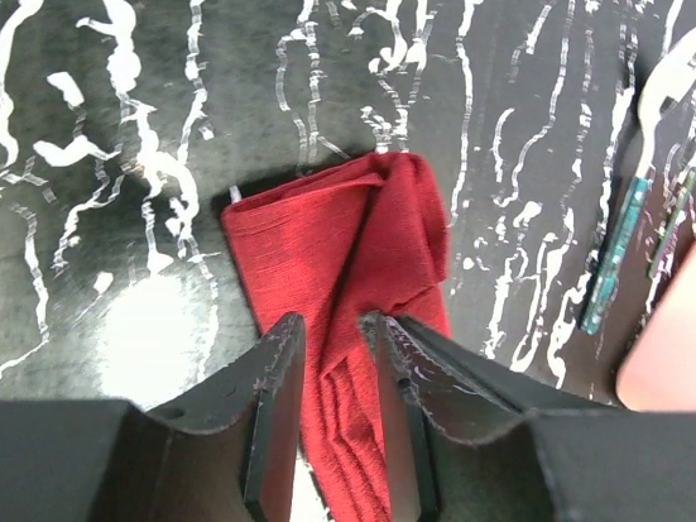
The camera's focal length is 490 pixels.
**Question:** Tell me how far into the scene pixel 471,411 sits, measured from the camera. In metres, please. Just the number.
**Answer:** 0.078

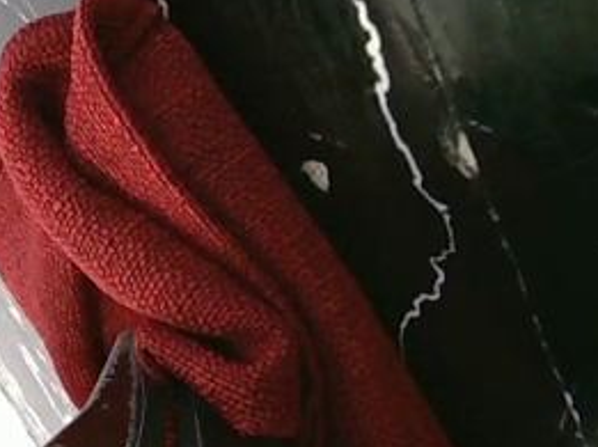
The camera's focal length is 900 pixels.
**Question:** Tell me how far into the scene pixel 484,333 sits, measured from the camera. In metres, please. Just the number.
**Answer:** 0.102

